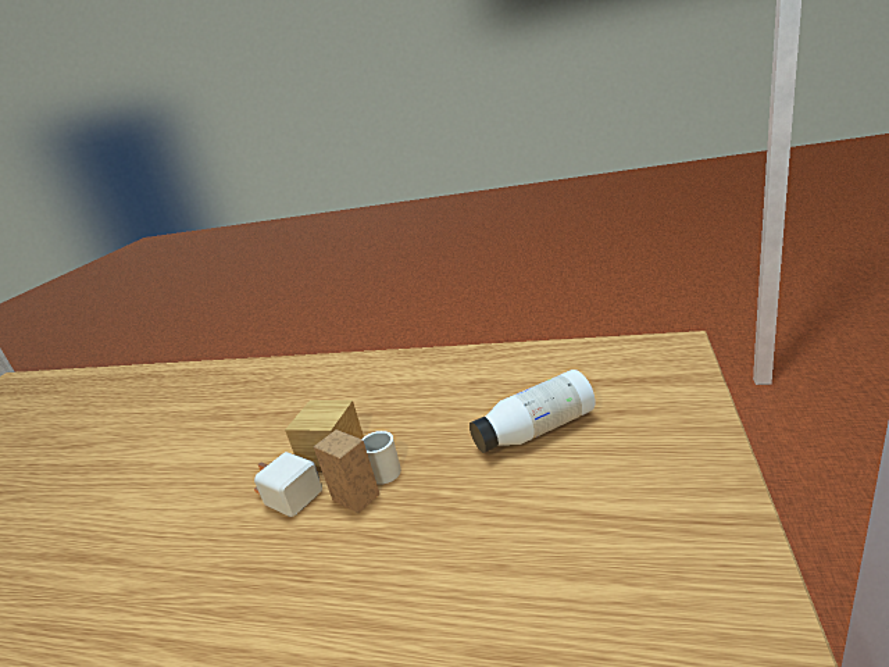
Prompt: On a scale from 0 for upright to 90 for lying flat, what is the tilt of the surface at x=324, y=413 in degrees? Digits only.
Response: 90

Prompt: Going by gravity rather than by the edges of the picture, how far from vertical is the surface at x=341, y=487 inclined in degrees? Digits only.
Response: 0

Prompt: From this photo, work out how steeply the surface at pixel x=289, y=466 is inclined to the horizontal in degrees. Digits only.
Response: 0

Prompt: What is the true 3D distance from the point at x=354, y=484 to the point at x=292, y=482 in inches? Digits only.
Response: 2

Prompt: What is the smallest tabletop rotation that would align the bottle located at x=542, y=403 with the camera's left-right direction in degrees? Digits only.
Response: 25

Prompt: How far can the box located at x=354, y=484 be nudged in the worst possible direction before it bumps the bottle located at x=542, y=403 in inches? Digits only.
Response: 4

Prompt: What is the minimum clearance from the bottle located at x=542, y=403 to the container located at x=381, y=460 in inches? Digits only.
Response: 3

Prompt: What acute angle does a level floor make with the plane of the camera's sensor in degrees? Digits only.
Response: 65

